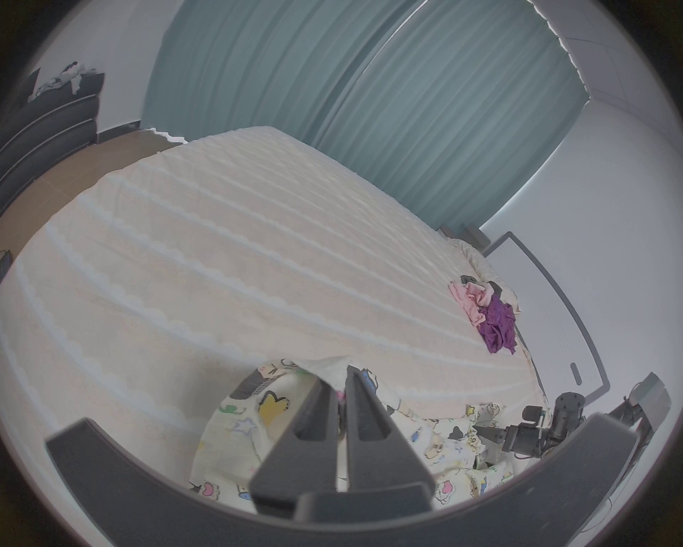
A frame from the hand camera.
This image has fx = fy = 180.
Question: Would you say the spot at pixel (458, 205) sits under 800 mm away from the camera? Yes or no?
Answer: No

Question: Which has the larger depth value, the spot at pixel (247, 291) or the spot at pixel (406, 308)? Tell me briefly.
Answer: The spot at pixel (406, 308) is deeper.

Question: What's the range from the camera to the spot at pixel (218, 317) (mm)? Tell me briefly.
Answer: 174 mm from the camera.

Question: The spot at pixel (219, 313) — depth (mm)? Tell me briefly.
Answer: I'd estimate 176 mm.

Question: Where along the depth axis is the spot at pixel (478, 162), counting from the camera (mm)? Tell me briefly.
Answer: Somewhere near 1167 mm.

